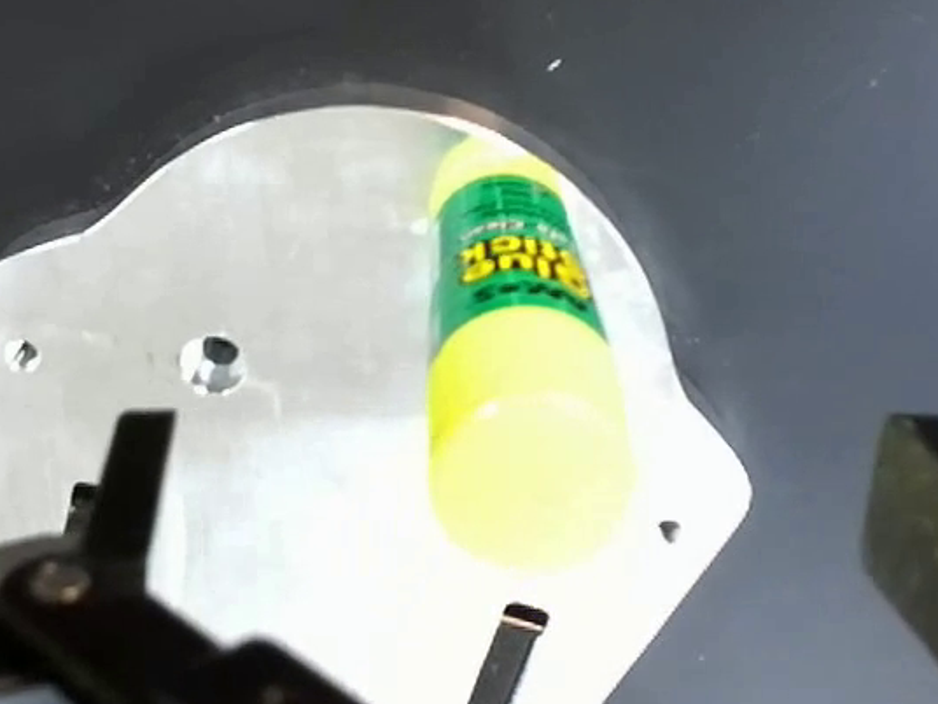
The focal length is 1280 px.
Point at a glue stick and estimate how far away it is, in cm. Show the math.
Position in the image: (517, 379)
Edges: (431, 360), (613, 356)
Size in the image = √((613 − 431)² + (360 − 356)²) = 182 px
Actual size ≈ 3.0 cm
Depth = focal length × actual size ÷ size in the image = 1280 × 3.0 ÷ 182 = 21.1 cm
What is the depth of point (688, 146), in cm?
28.8
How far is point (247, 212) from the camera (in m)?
0.293
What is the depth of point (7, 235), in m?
0.316
